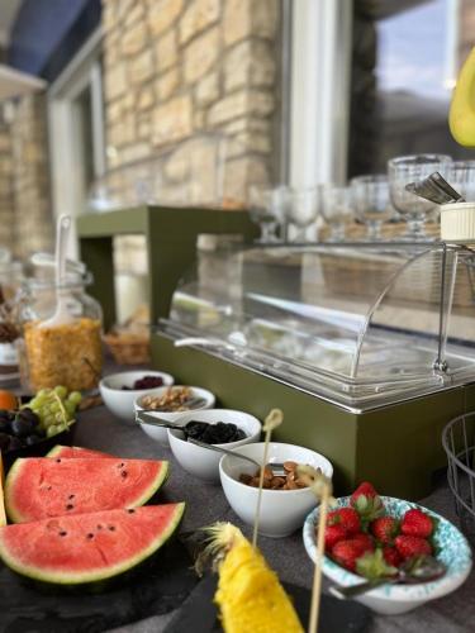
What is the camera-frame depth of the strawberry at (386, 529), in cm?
57.1
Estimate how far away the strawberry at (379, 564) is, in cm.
49.3
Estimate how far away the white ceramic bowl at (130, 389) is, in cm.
102.1
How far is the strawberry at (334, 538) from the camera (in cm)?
55.2
